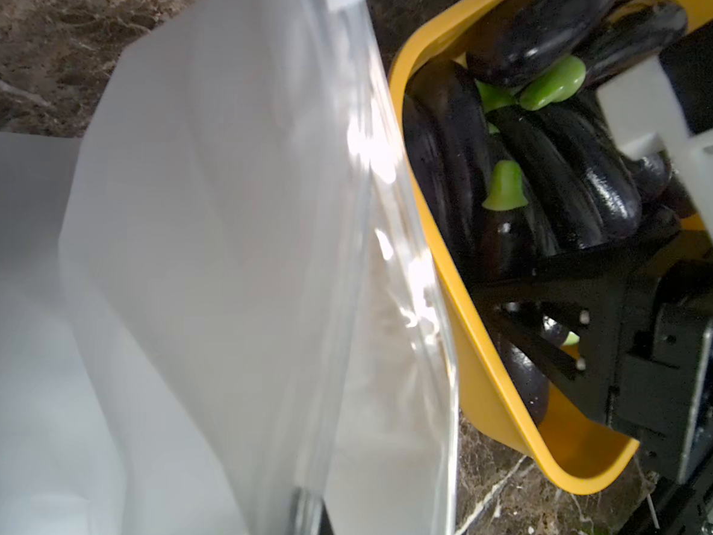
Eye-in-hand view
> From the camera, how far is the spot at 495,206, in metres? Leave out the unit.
0.234
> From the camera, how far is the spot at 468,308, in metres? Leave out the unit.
0.206
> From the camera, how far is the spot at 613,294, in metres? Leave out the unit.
0.176
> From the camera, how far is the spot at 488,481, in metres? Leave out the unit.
0.303
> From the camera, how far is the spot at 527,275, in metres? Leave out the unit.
0.231
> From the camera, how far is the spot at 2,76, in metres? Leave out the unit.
0.157
